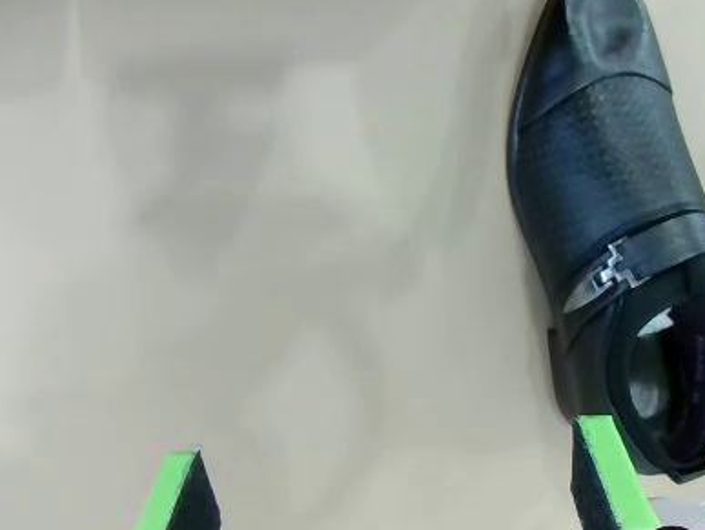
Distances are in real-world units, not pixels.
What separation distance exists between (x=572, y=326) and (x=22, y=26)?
12.15 inches

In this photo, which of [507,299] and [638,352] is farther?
[507,299]

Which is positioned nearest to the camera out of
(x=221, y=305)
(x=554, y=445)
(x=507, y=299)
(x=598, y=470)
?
(x=598, y=470)

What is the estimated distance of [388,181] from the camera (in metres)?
0.335

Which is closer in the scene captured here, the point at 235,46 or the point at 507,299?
the point at 235,46

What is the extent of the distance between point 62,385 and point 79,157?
0.118m

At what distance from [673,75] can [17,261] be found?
1.252ft

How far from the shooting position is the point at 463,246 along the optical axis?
13.77 inches

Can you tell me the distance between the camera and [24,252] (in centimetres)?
30.6

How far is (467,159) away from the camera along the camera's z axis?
1.118 feet

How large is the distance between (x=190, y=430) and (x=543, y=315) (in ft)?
0.680

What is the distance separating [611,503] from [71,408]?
298 millimetres

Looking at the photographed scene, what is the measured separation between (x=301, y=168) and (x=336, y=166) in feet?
0.057

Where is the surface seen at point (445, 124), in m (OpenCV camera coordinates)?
(0.048, -0.072, 0.335)

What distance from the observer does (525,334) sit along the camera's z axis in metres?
0.368

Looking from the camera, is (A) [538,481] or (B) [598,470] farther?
(A) [538,481]

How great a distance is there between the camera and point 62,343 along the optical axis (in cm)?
31.9

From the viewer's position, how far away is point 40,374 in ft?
1.048

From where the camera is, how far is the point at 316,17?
0.312 meters

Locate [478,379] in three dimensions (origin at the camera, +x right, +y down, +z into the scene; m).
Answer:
(0.071, 0.065, 0.368)

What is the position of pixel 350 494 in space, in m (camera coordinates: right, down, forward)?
(-0.002, 0.133, 0.367)

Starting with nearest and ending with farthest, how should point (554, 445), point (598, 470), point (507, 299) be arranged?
point (598, 470), point (507, 299), point (554, 445)

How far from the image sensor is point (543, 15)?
0.319 meters
